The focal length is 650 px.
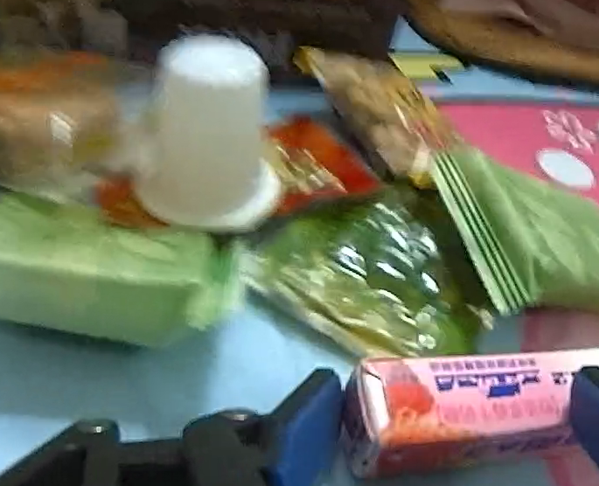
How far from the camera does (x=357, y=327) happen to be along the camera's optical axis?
18.3 centimetres

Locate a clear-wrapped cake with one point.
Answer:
(22, 124)

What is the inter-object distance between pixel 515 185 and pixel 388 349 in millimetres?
66

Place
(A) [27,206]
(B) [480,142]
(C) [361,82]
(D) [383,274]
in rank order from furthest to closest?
(B) [480,142] → (C) [361,82] → (D) [383,274] → (A) [27,206]

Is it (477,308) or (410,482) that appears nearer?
(410,482)

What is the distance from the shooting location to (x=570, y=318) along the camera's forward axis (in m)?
0.208

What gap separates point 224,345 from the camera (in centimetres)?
18.1

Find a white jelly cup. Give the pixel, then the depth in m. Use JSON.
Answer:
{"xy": [210, 137], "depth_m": 0.175}

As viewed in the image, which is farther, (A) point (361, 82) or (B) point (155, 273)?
(A) point (361, 82)

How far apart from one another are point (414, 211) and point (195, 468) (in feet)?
0.457

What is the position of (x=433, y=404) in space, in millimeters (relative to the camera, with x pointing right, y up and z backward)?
(30, -37, -143)

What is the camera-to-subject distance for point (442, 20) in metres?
0.386

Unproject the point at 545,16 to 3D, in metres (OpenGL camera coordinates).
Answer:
(0.160, 0.155, -0.398)

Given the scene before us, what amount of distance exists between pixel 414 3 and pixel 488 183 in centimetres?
25.7

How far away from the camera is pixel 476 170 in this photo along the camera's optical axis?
7.70 inches

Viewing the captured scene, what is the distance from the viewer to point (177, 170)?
182 millimetres

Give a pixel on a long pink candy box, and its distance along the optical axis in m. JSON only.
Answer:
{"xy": [520, 404], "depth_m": 0.146}

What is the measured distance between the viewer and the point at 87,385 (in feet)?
0.538

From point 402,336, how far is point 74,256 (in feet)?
0.302

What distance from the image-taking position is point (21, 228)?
161mm
